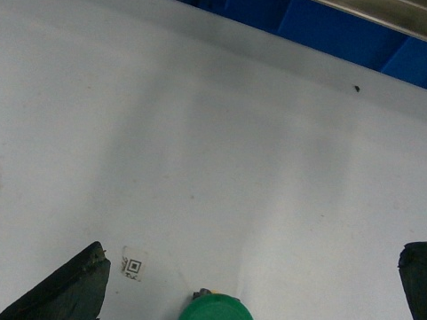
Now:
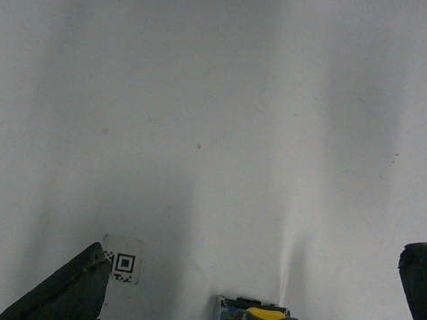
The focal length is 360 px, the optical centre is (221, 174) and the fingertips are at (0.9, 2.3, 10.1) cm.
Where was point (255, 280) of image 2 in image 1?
[219, 288]
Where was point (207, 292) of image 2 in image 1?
[185, 293]
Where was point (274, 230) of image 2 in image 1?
[236, 255]
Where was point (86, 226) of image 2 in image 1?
[113, 239]
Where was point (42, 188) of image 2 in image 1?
[88, 211]
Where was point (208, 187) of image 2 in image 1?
[195, 223]
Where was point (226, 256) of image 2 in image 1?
[202, 269]
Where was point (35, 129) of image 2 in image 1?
[90, 175]
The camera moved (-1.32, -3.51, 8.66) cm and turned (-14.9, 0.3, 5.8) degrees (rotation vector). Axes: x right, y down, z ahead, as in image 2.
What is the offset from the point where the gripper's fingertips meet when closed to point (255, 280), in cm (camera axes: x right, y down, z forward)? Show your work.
Match in image 1: (219, 288)
Lens distortion: small
Without the rotation = (219, 288) rotated by (14.9, -0.3, -5.8) degrees = (224, 191)
Disparity in y = 191 - 280 = -89 px
Pixels from centre = 191 - 174 = 17 px
Depth = (focal length × move down - pixels from centre × move ahead) / disparity = (360 × (-3.51) - 17 × 8.66) / (-89) = (-1263.6 - 147.22) / (-89) = -1410.82 / (-89) = 15.9 cm
Right of the camera = (x - centre x) × depth / focal length = (255 - 221) × 15.9 / 360 = 1.5 cm
Down from the camera = (y - centre y) × depth / focal length = (280 - 174) × 15.9 / 360 = 4.7 cm
From the fingertips = (right, down, depth) - fingertips = (1.5, 4.7, 15.9) - (0.9, 2.3, 10.1) = (0.6, 2.4, 5.8) cm
Is that point where the fingertips would close? no
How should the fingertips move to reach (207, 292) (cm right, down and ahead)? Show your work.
Match in image 1: (185, 293)
Lens distortion: small
Without the rotation = (185, 293) rotated by (14.9, -0.3, -5.8) degrees = (192, 198)
Disparity in y = 198 - 292 = -94 px
Pixels from centre = 198 - 174 = 24 px
Depth = (focal length × move down - pixels from centre × move ahead) / disparity = (360 × (-3.51) - 24 × 8.66) / (-94) = (-1263.6 - 207.84) / (-94) = -1471.44 / (-94) = 15.7 cm
Right of the camera = (x - centre x) × depth / focal length = (207 - 221) × 15.7 / 360 = -0.6 cm
Down from the camera = (y - centre y) × depth / focal length = (292 - 174) × 15.7 / 360 = 5.1 cm
From the fingertips = (right, down, depth) - fingertips = (-0.6, 5.1, 15.7) - (0.9, 2.3, 10.1) = (-1.5, 2.8, 5.6) cm
Is that point where the fingertips would close? no
